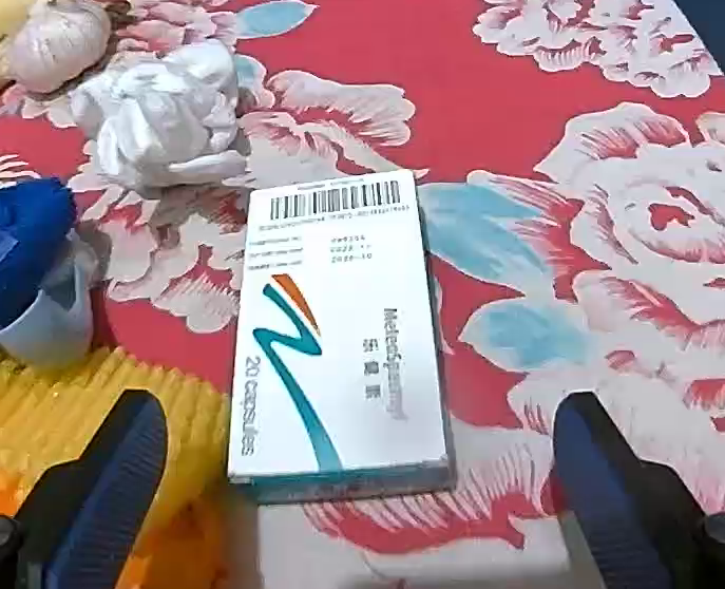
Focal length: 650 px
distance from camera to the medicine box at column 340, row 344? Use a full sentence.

The camera depth at the medicine box at column 340, row 344 is 15.5 cm.

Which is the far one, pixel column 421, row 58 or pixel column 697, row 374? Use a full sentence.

Between pixel column 697, row 374 and pixel column 421, row 58, the one that lies farther from the camera is pixel column 421, row 58.

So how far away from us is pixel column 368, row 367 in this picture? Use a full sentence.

The range from the camera to pixel column 368, row 367 is 15.0 cm.

